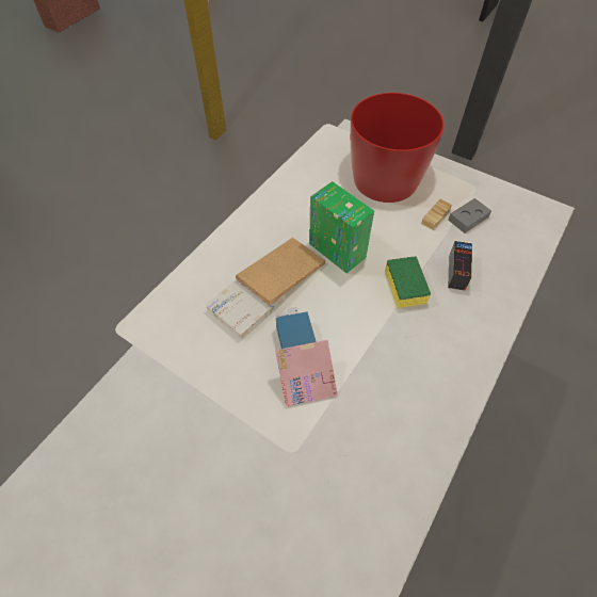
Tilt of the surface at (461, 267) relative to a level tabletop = 0°
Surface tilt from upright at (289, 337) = 90°
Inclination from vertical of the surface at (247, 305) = 90°
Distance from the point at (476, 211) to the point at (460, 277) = 193 millimetres
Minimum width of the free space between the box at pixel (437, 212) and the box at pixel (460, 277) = 65 millimetres
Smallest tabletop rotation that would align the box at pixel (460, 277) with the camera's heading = 12°
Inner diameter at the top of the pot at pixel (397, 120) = 170 millimetres
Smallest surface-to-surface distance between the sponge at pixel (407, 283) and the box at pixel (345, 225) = 45 millimetres
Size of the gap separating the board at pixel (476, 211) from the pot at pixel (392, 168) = 89 millimetres
